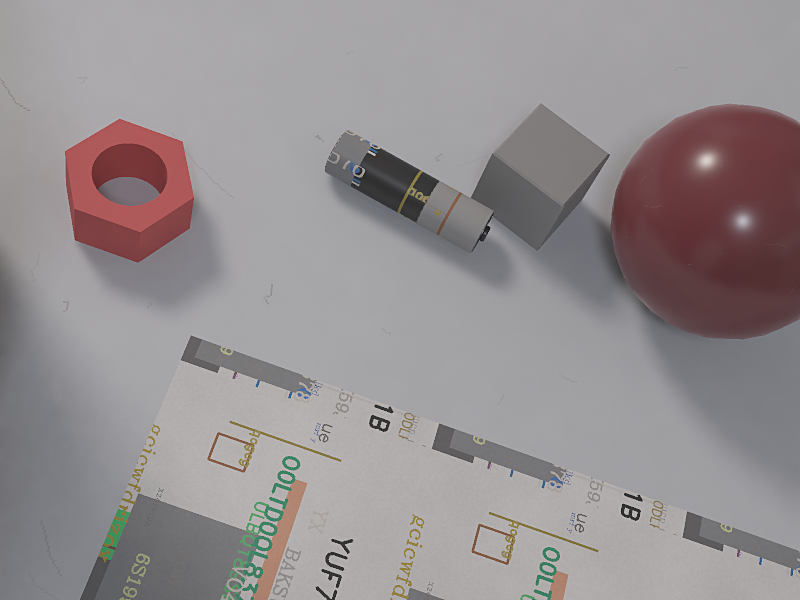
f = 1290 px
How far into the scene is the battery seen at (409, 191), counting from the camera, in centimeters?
37.3 cm

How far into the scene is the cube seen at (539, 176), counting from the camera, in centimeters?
36.9 cm

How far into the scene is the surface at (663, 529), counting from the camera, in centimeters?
35.4 cm

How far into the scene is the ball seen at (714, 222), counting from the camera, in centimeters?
33.6 cm

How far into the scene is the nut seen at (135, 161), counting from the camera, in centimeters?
36.4 cm

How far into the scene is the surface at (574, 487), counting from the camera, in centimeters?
35.4 cm

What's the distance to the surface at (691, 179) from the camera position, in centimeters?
33.9 cm

